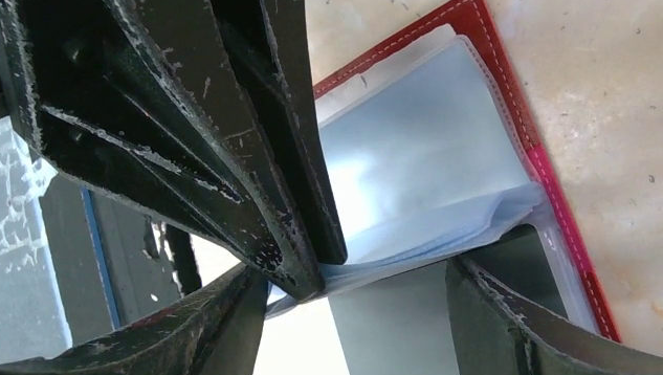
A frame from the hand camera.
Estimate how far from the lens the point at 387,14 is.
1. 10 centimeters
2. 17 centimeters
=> 2
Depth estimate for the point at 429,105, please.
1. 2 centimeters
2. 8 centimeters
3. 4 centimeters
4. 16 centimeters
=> 4
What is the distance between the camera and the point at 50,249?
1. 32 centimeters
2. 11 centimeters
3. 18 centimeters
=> 1
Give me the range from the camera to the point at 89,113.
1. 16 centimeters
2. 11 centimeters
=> 2
